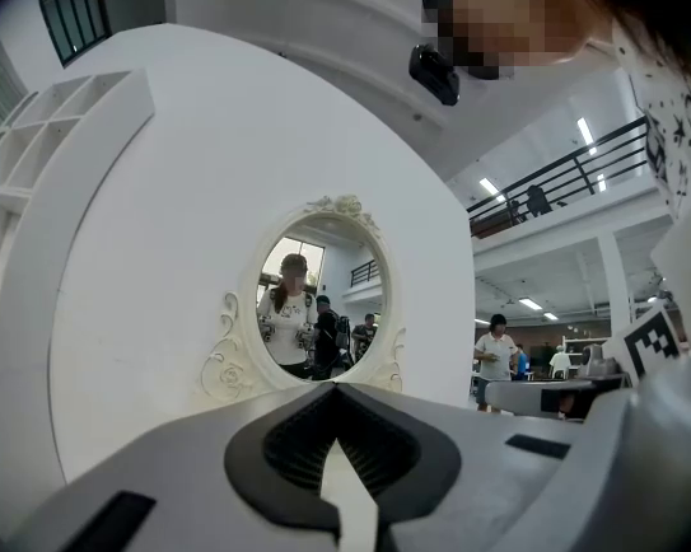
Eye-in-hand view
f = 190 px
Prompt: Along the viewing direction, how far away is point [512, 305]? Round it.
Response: 415 centimeters

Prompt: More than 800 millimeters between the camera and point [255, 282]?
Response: No

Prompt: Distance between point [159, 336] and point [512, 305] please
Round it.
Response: 621 centimeters

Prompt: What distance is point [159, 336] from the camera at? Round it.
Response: 40 centimeters

